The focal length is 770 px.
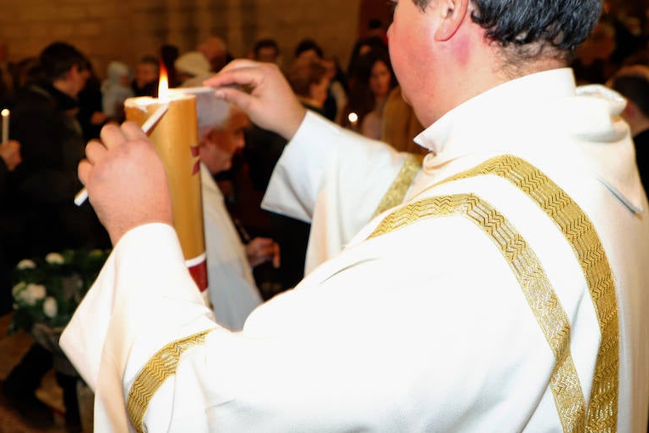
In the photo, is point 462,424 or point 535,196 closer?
point 462,424

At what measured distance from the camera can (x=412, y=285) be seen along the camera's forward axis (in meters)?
0.87

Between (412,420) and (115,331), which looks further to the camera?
(115,331)

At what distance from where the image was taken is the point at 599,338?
1.02m

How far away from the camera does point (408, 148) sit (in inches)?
108

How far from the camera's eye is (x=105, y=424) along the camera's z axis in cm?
109

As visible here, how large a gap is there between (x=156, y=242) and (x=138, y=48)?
328 inches

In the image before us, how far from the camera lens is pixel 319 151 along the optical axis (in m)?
1.76

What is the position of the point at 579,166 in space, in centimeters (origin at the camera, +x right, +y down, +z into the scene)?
(37, -7, 110)

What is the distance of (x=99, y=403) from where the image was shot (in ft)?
3.56

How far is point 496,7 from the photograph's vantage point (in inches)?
41.1

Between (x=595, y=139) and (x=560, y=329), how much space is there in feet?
1.14

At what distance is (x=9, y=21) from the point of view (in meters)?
10.9

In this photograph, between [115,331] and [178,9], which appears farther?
[178,9]

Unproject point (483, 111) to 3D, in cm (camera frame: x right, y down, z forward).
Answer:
(23, -15, 110)

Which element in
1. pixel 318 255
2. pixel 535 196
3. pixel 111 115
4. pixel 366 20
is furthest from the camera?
pixel 366 20

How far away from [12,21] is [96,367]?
11.0 metres

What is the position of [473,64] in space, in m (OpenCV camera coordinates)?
(0.21, -0.22, 1.11)

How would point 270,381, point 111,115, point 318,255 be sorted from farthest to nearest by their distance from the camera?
point 111,115, point 318,255, point 270,381

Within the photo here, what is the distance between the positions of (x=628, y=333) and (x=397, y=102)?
72.1 inches

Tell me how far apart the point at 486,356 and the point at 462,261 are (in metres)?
0.11

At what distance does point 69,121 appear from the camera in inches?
162

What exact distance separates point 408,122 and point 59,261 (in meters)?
1.32
